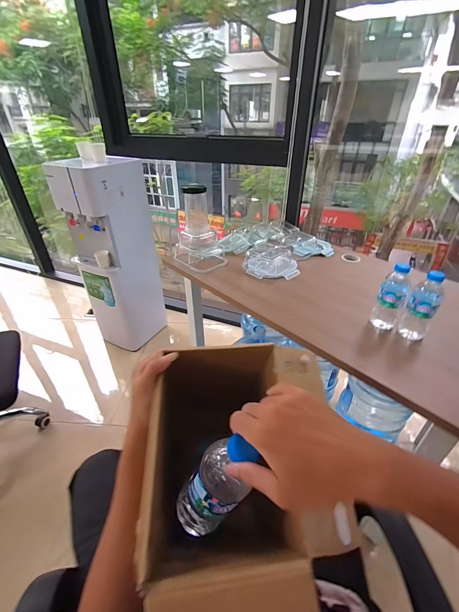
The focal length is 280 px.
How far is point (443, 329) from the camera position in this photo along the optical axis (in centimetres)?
82.4

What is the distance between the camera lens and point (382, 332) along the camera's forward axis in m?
0.705

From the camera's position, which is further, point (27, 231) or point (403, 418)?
point (27, 231)

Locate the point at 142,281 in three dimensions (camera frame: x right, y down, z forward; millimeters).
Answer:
(-502, -139, 1618)

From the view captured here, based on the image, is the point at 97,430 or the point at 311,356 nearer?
the point at 311,356

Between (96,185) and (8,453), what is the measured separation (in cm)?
113.4

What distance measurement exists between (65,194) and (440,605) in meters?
1.611

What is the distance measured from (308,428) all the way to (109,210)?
1.309 meters

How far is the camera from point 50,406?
4.396 ft

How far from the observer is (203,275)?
935mm

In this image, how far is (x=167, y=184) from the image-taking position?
5.689ft

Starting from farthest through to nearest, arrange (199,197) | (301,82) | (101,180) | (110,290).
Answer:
(110,290)
(101,180)
(301,82)
(199,197)

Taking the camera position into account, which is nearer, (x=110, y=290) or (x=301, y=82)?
(x=301, y=82)

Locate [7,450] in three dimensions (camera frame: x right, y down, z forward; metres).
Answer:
(-0.878, 0.573, 1.107)

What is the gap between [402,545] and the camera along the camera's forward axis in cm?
42.7

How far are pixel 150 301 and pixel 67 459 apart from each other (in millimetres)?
879

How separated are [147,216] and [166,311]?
0.599 metres

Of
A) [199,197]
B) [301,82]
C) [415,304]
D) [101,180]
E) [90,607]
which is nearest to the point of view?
[90,607]

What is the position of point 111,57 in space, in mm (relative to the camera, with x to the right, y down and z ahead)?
(-546, -1149, 1297)

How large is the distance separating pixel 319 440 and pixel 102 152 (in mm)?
1432

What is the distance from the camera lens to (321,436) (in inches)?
9.15

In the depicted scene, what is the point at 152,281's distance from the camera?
169.0 cm

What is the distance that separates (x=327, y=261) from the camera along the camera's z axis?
3.364 ft
